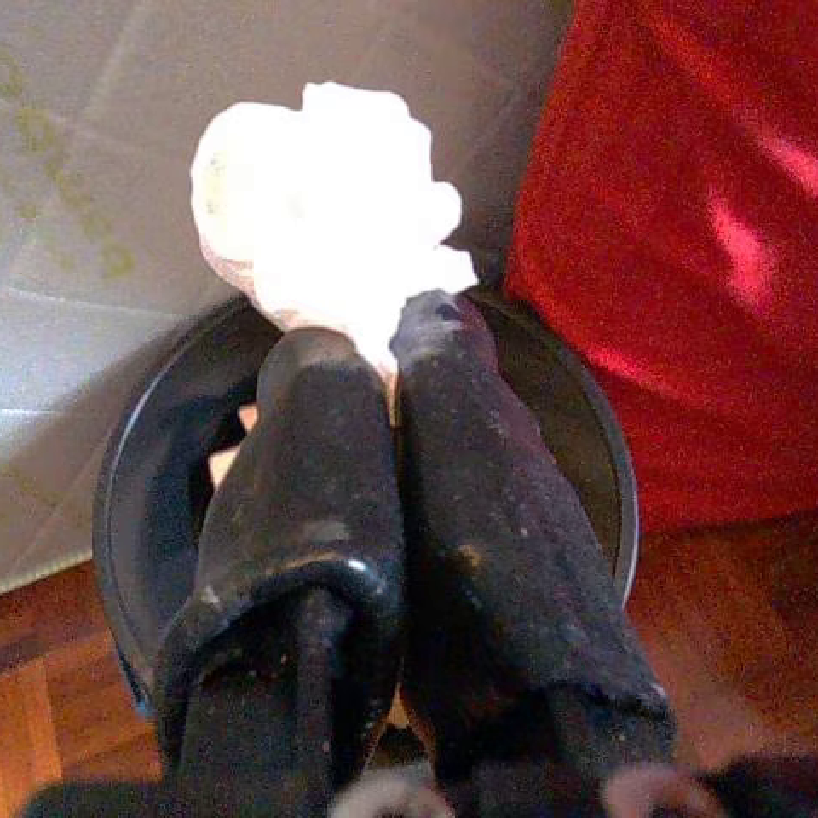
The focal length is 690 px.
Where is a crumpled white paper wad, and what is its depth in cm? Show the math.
Pixel: (324, 205)
Edges: (215, 120), (444, 290)
Apparent size = √((444 - 215)² + (290 - 120)²) = 285 px
True size ≈ 3.8 cm
Distance from the camera = focal length · true size / apparent size = 690 · 3.8 / 285 = 9.2 cm
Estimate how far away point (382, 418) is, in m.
0.067
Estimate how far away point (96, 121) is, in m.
0.297
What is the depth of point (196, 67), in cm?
29.4
